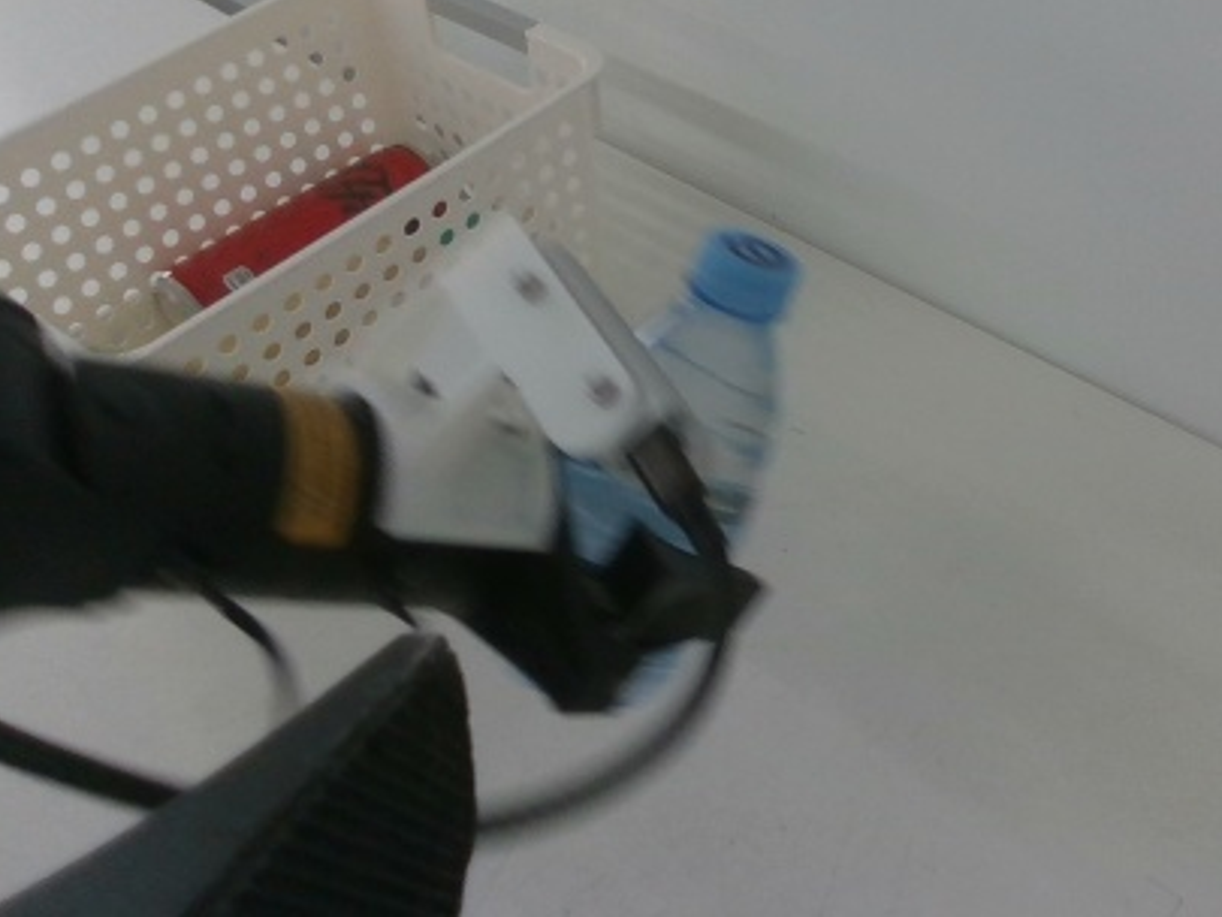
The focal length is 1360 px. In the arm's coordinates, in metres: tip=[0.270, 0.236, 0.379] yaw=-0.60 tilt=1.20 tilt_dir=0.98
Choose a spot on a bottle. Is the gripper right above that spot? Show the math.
Bottle: at (713, 390)
Where the gripper would land: below the image
Offset right in the image ≈ -0.039 m
Offset up in the image ≈ 0.236 m
Image right, in the arm's axes = (cos(yaw), sin(yaw)) = (cos(-0.60), sin(-0.60)) = (0.825, -0.565)
Image up, in the arm's axes = (-sin(yaw), cos(yaw)) = (0.565, 0.825)
Move = offset right × image right + offset up × image up = -0.039 × (0.825, -0.565) + 0.236 × (0.565, 0.825) = (0.101, 0.217) m
Target = tip + move = (0.270, 0.236) + (0.101, 0.217) = (0.371, 0.453) m
Distance to move = √(0.101² + 0.217²) = 0.239 m
Lined up (within 0.02 m)? 0.239 ≥ 0.02, so no
